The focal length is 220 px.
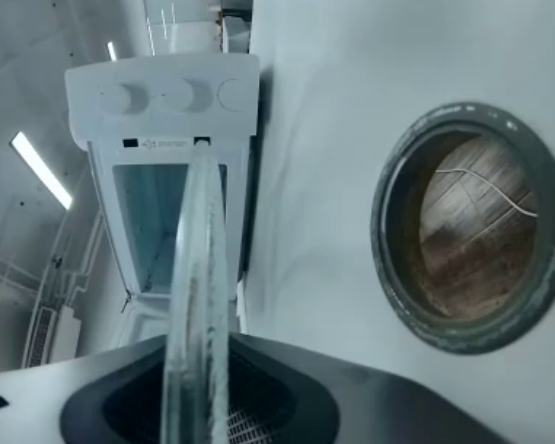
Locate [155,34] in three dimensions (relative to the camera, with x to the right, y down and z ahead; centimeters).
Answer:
(-200.7, -367.4, 300.5)

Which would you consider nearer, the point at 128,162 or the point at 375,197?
the point at 375,197

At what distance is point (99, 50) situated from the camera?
268.1 centimetres

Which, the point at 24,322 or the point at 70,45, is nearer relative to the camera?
the point at 24,322

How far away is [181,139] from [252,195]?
0.15 metres

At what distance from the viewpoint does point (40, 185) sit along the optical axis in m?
1.87

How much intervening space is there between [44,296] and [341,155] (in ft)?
10.96

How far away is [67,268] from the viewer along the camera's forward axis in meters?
2.07

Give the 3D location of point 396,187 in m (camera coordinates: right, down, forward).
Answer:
(0.043, -0.012, 0.079)

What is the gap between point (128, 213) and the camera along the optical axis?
1.016ft

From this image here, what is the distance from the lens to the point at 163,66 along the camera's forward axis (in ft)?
0.62

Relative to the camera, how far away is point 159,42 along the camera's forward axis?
3.12 metres

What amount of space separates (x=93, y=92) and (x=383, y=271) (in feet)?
1.01

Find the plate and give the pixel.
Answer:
(190, 358)

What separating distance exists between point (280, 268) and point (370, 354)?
140 mm

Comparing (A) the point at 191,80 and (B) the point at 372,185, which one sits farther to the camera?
(A) the point at 191,80

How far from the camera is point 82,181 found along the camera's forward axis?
8.087 ft

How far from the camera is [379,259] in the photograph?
0.09m
